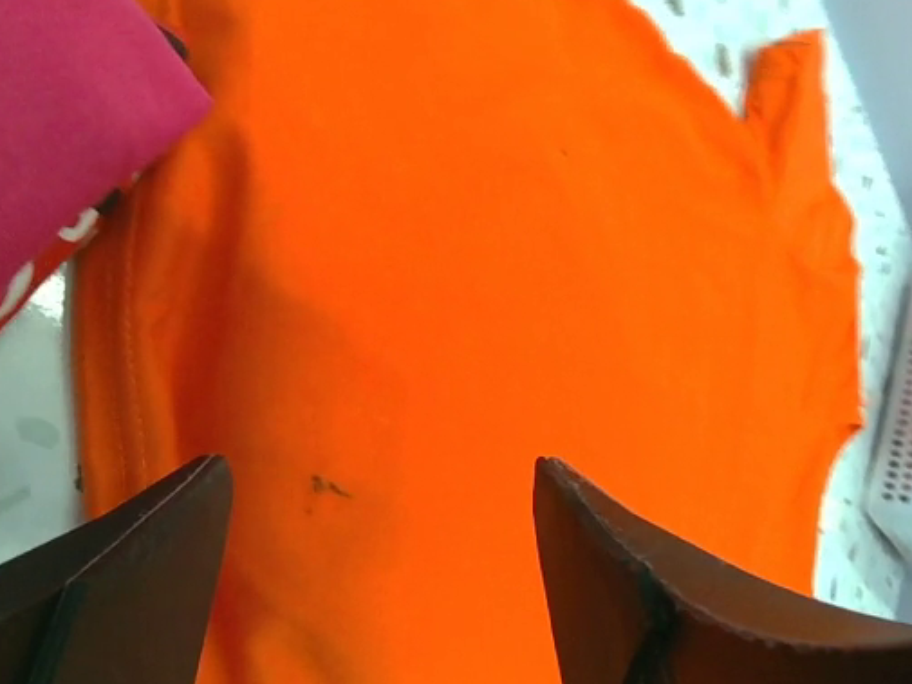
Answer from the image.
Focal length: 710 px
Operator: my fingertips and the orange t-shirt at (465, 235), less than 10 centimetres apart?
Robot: No.
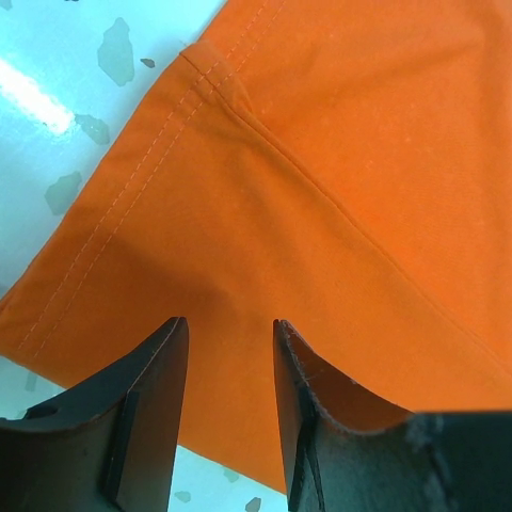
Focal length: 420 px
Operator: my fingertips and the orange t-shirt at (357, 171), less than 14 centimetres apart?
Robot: Yes.
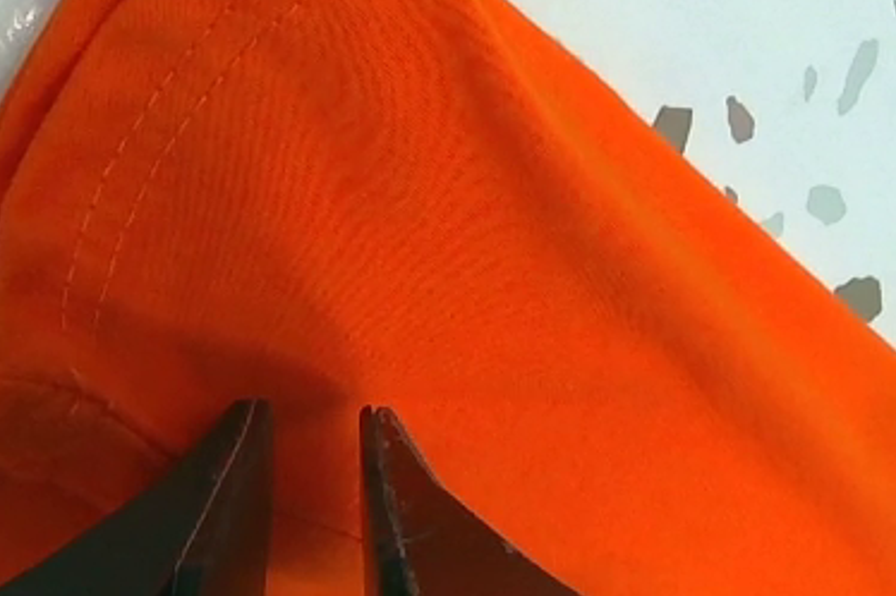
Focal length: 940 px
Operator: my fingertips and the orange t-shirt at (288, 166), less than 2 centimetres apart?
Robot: No.
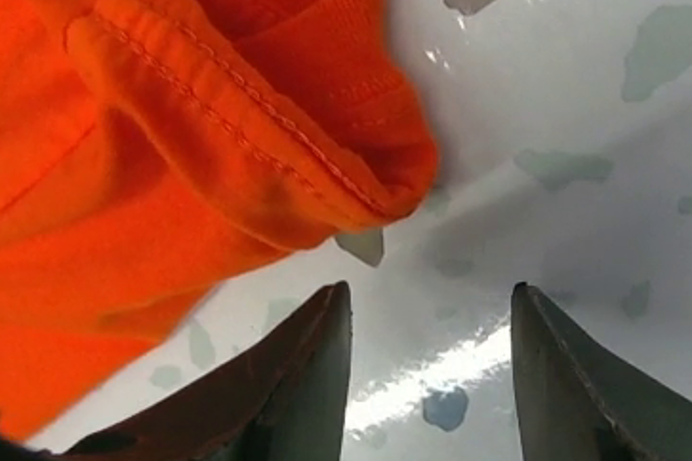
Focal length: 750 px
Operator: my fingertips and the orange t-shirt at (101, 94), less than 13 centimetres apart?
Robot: Yes.
